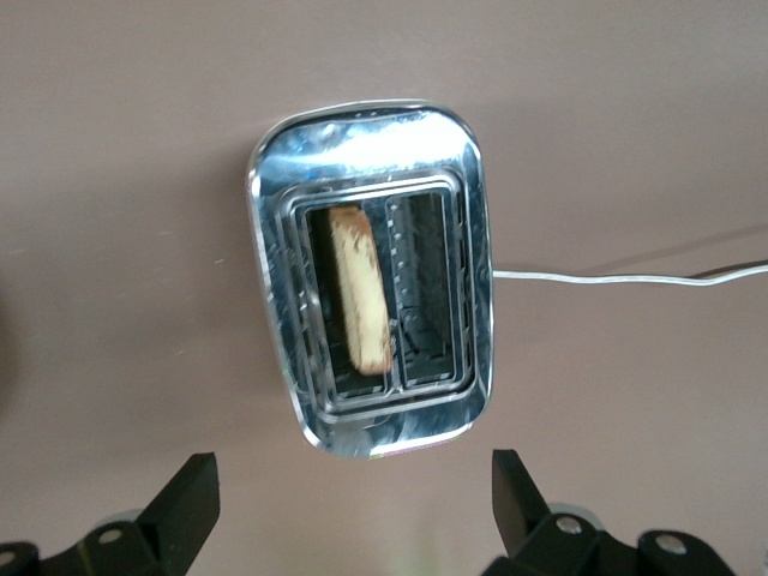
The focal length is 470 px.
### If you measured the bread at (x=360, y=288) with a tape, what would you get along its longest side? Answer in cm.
approximately 11.2cm

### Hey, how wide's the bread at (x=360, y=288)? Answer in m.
approximately 0.029m

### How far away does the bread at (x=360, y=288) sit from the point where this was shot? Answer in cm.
approximately 29.3cm

